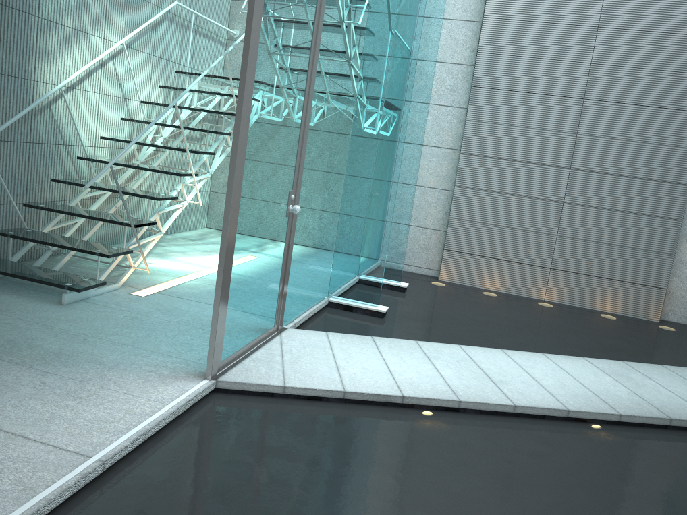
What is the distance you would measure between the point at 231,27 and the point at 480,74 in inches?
104

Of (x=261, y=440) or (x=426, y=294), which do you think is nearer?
(x=261, y=440)

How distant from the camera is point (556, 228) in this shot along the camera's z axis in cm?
548

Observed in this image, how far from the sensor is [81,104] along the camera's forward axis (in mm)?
4333

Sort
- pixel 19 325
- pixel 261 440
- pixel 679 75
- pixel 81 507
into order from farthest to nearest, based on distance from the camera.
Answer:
1. pixel 679 75
2. pixel 19 325
3. pixel 261 440
4. pixel 81 507

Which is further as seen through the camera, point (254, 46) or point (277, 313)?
point (277, 313)

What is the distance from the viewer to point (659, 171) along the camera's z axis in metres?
5.20

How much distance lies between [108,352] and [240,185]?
994mm

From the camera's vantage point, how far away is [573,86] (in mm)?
5269

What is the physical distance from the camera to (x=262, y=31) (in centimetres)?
246

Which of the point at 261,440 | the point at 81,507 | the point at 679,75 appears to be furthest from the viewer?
the point at 679,75

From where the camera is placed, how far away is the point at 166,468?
200cm

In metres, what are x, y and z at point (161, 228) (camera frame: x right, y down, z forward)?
(-1.25, -0.20, 4.11)

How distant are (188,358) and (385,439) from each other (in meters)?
1.00

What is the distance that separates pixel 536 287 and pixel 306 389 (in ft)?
11.7

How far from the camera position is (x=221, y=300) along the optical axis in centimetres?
255

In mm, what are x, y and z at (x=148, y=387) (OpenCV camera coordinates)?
(-787, 527, 2439)

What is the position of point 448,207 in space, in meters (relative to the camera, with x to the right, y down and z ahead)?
(1.03, -0.50, 5.88)

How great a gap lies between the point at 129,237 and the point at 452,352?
3138 millimetres

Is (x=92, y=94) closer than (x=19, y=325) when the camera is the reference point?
No

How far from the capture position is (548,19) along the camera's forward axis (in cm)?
524

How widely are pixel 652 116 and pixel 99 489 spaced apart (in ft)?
16.8

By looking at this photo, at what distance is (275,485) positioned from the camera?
2.00 metres
